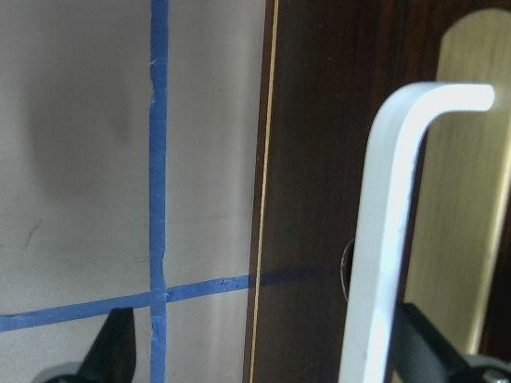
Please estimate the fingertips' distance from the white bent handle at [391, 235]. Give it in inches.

approximately 2.5 in

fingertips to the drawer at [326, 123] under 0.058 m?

no

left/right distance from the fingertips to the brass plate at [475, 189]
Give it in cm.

6.0 cm to the right

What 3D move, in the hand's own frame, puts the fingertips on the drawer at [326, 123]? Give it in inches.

1.4 in to the right, then 2.8 in up, then 2.1 in forward

